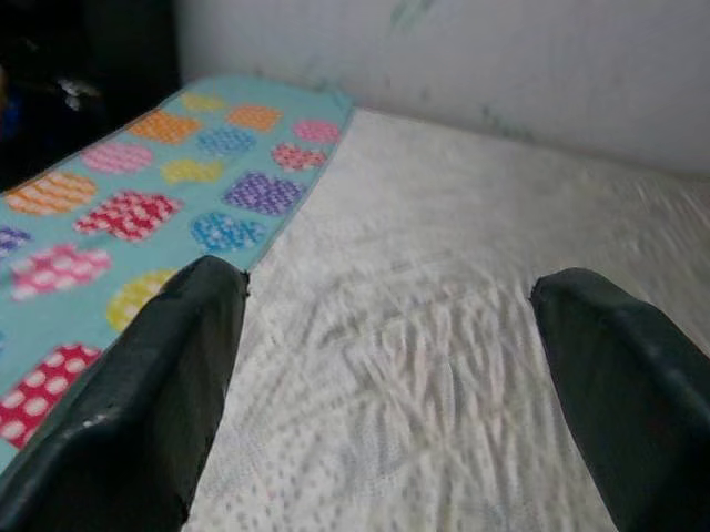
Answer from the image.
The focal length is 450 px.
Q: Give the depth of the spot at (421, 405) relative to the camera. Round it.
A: 56cm.
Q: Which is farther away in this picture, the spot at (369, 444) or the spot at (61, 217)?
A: The spot at (61, 217).
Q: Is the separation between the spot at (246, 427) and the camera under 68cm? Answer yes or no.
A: Yes.
